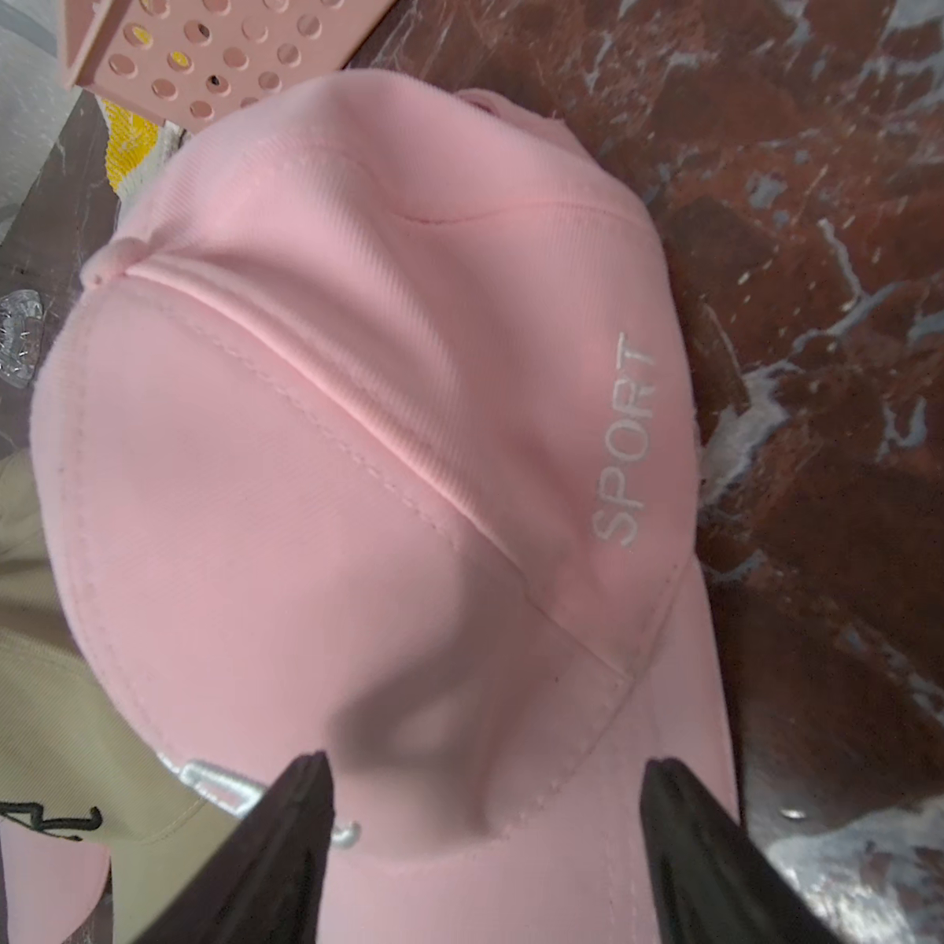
Of the pink cloth baseball cap located at column 366, row 470 and the pink basket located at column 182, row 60, the one the claw is nearest to is the pink cloth baseball cap.
